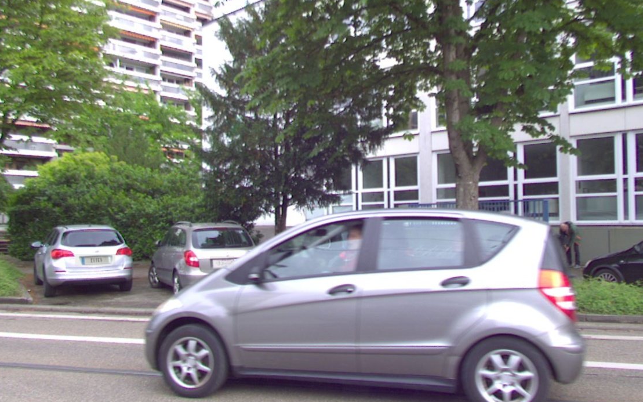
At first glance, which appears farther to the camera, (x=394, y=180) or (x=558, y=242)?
(x=394, y=180)

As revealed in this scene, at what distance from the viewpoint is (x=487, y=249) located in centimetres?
434

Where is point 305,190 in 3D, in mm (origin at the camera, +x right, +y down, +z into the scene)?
(-488, -313, 17377)

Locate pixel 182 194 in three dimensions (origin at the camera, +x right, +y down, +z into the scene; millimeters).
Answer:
(-5158, -229, 21662)

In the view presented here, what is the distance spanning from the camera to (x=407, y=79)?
1469 cm

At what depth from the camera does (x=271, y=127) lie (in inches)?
640

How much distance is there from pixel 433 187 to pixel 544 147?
15.0 feet

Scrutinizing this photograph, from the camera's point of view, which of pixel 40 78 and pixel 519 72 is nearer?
pixel 519 72

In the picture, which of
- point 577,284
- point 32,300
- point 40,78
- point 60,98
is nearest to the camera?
point 577,284

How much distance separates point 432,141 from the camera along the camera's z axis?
75.9 ft

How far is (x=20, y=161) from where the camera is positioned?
50548 millimetres

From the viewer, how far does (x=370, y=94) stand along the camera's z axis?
1532 cm

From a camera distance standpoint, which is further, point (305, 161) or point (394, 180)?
point (394, 180)

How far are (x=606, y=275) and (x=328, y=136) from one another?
1142 cm

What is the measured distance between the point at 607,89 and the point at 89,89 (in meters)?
16.2

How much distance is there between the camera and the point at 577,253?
443 cm

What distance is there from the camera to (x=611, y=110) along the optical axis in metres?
18.6

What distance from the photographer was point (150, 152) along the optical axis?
1655 inches

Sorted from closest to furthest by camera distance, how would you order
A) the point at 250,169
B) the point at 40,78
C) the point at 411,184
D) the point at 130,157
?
the point at 40,78 < the point at 250,169 < the point at 411,184 < the point at 130,157

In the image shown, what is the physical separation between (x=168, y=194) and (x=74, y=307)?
36.4 feet

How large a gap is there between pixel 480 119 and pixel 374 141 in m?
5.79

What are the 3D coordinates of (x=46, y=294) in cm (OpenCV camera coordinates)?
(-573, 190, 1212)

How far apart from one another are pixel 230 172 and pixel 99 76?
439cm
